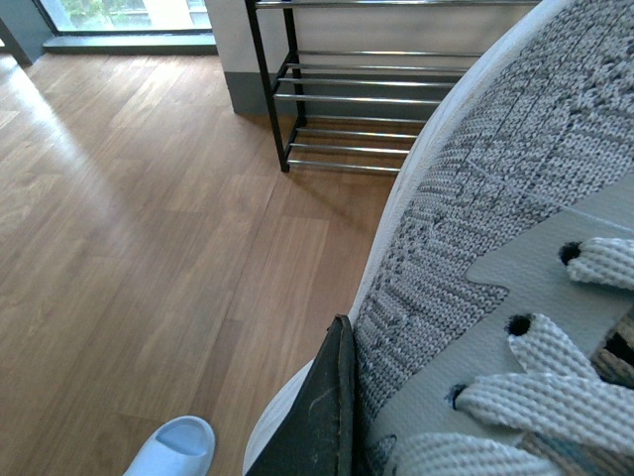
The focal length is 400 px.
Prompt: What's the camera depth reading for the point at (323,190)?
Response: It's 82.9 centimetres away.

Prompt: The point at (454,288) is how far from the camera?
Response: The camera is 7.2 centimetres from the point at (454,288).

Prompt: How far from the point at (323,190) is the point at (119,382)?
Response: Estimated: 50.6 centimetres.

Prompt: Let me check the distance from the point at (147,312) to the point at (65,434).
Response: About 20.5 centimetres, straight-line.

Prompt: Work out how far the point at (243,337) is from the camera's viewpoint.
Response: 62.4 centimetres or so.

Prompt: Give me the range from the camera to the point at (65,434).
Response: 56.2 centimetres from the camera.

